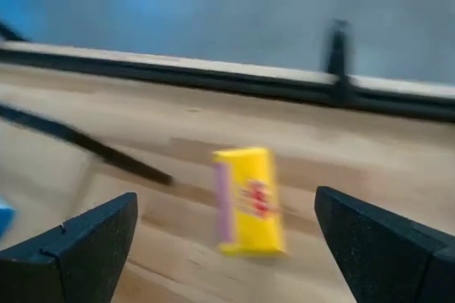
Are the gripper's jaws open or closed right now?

Open, with a gap between them

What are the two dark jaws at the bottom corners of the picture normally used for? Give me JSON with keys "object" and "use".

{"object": "gripper fingers", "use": "grasping and holding things"}

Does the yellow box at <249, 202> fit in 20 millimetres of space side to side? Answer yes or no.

no

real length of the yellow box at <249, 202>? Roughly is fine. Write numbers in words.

seventy-two millimetres

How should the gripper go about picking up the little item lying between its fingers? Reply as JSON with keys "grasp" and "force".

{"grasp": "close the fingers on its two long sides, near the middle", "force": "gentle, in case it is thin card that could crush"}

